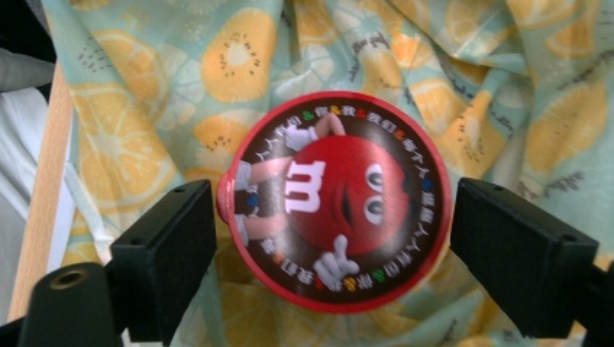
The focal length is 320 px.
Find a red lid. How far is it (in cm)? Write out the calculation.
Position in the image: (335, 206)
Edges: (286, 103), (390, 299)
Apparent span = sqrt((390 - 286)^2 + (299 - 103)^2) = 222 px
Actual span: about 6.0 cm
Distance from the camera = focal length * actual span / apparent span = 320 * 6.0 / 222 = 8.6 cm
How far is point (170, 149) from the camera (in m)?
0.16
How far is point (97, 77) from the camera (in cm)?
12.2
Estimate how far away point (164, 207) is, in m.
0.08
